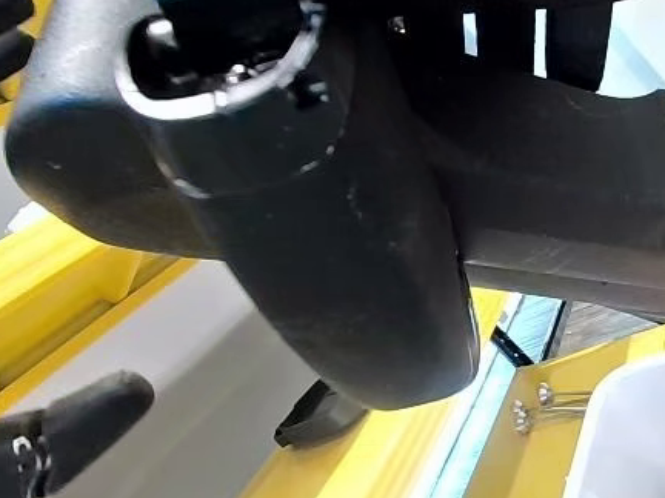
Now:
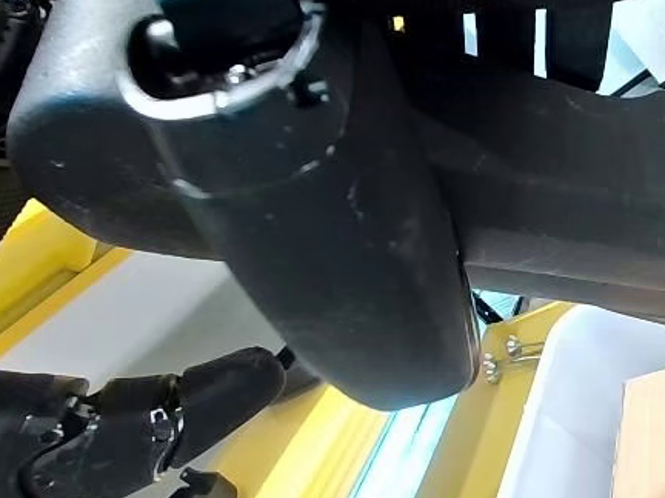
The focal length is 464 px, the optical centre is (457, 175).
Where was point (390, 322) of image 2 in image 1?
on the gripper
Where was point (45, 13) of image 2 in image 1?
hidden
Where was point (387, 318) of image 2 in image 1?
on the gripper
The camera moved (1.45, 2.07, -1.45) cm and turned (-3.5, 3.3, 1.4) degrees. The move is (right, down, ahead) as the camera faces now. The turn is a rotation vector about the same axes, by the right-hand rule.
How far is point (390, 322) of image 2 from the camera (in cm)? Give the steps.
Same point in image 1: it moves with the camera, so can't triangulate
Estimated depth ≈ 7.0 cm
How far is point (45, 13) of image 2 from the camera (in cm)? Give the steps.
Same point in image 1: hidden, so can't triangulate
Estimated depth ≈ 12.3 cm
